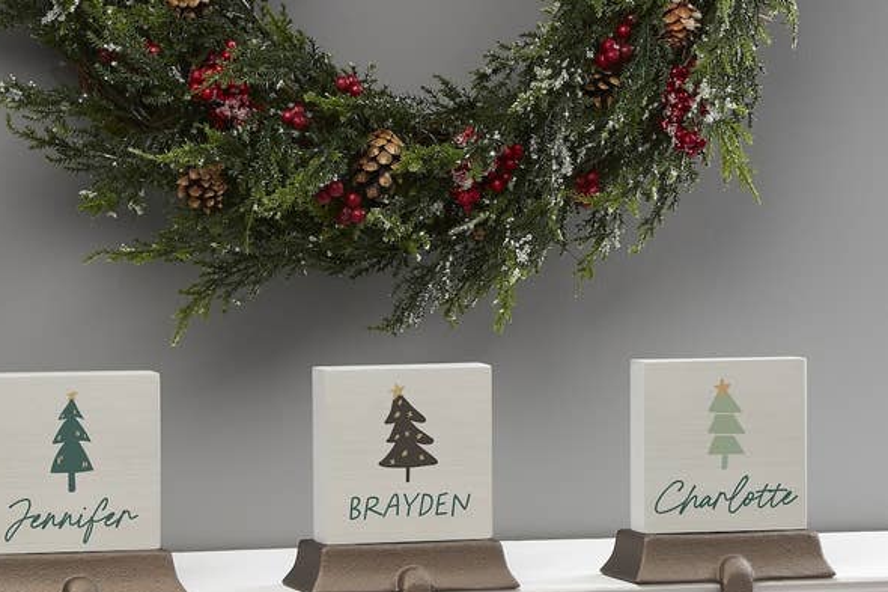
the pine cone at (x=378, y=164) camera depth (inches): 55
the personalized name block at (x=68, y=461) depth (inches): 51
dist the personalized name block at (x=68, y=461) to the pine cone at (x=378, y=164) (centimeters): 27
